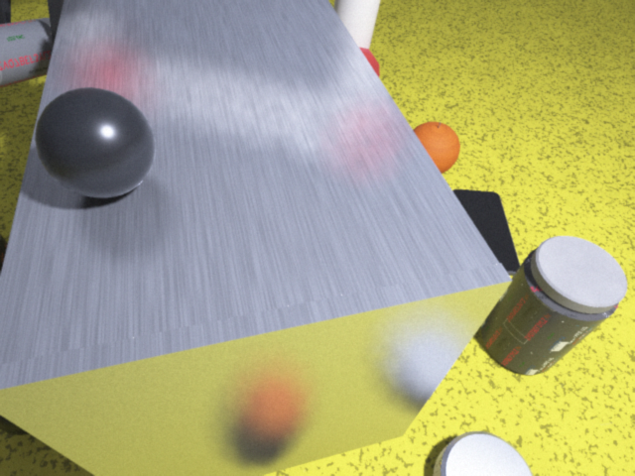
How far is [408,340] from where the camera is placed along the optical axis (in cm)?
24.7

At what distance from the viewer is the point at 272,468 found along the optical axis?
1.296ft

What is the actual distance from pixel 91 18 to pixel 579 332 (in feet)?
1.716

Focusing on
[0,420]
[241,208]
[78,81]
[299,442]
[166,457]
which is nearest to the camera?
[241,208]

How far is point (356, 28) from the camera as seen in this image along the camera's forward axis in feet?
1.927

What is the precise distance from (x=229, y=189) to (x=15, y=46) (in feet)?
1.307

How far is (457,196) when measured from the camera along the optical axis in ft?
2.131

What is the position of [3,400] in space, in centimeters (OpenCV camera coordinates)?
(-13.1, 6.8, 18.1)

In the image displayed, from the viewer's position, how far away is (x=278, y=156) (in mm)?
276

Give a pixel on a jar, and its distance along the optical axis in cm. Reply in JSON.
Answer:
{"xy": [553, 303], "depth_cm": 39.2}

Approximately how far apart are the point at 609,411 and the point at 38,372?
52.8 centimetres

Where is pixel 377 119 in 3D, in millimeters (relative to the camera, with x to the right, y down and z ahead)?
(42, -84, 307)

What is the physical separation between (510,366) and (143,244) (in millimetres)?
416

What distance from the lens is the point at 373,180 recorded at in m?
0.266

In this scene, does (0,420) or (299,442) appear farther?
(0,420)

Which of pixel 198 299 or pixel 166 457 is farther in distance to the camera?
pixel 166 457

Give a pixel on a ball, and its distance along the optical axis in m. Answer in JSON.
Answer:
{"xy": [95, 142], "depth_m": 0.205}

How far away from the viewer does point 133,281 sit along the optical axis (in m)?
0.211

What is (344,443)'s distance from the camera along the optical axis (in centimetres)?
39.5
